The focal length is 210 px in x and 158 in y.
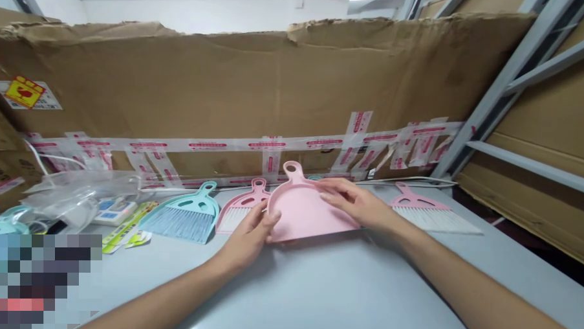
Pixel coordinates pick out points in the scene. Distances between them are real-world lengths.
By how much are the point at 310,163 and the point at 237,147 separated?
0.732 ft

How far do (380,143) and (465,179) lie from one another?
29.3 centimetres

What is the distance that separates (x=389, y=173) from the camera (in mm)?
653

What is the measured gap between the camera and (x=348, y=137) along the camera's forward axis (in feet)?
1.616

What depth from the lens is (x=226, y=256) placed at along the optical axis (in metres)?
0.310

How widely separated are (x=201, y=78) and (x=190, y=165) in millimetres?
271

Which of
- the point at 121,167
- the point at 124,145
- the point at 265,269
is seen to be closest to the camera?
the point at 265,269

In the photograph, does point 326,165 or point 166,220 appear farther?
point 326,165

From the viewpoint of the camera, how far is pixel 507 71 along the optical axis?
0.445 meters

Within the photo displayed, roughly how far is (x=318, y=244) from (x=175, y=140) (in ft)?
1.351

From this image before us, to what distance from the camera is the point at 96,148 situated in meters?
0.415

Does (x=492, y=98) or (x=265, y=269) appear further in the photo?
(x=492, y=98)

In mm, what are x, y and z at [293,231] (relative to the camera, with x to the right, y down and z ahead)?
(-1, 157, 385)

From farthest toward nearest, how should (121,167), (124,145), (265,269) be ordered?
(121,167) → (124,145) → (265,269)

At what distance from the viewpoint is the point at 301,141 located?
0.474 metres

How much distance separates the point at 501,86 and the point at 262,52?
477mm

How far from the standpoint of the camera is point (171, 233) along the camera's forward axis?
1.350 ft

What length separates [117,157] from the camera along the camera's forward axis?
439 millimetres

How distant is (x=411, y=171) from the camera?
66.8 centimetres

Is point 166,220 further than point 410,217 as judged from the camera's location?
No

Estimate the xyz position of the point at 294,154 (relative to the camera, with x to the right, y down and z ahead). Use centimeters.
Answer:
(0.3, -3.2, 50.1)

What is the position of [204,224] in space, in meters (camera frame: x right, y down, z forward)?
(-0.191, 0.172, 0.432)

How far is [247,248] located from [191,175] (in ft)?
1.014
